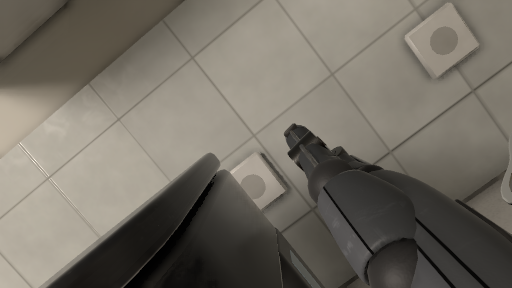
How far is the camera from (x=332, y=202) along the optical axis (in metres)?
0.092

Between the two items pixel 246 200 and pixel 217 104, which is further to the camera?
pixel 217 104

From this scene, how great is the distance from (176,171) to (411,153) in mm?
366

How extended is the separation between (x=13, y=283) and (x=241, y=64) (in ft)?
1.719

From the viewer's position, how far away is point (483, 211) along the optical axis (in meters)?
0.444

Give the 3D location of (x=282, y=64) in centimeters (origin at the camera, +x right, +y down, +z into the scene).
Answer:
(4.0, -11.9, 45.8)

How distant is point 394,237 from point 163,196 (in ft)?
0.393

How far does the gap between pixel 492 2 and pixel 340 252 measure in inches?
17.07

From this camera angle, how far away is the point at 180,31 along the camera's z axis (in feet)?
1.493

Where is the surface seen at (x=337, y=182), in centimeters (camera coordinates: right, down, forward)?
(2.5, 1.2, 9.5)

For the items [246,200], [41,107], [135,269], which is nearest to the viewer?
[135,269]

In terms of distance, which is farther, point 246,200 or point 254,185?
point 254,185

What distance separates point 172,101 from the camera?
18.43 inches

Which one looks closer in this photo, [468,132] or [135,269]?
[135,269]

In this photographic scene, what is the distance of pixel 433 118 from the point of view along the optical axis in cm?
46.3

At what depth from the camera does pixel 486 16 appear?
0.443 metres

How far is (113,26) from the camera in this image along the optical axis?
462 mm

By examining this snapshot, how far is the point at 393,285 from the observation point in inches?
2.73

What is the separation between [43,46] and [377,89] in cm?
51.2

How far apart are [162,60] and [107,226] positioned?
0.280 m

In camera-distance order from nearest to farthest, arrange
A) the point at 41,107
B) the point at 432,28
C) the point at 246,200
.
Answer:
the point at 246,200, the point at 432,28, the point at 41,107

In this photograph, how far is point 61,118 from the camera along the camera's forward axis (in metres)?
0.475

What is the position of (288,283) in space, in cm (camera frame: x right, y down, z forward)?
(2.9, 12.4, 27.1)
